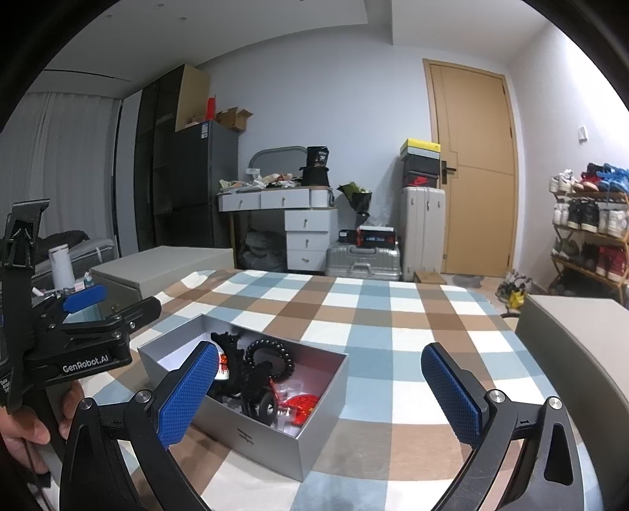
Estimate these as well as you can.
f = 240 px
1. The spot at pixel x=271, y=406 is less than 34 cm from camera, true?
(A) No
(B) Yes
(B)
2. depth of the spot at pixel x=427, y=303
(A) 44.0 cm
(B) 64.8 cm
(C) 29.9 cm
(A)
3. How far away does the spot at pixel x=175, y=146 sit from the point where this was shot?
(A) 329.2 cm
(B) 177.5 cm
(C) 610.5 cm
(B)
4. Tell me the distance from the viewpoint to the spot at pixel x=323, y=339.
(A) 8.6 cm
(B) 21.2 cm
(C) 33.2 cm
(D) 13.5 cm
(C)
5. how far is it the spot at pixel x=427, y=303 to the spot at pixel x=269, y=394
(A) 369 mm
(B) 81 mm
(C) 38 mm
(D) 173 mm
(A)
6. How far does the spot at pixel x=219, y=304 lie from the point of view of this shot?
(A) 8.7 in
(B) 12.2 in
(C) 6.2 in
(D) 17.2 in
(D)
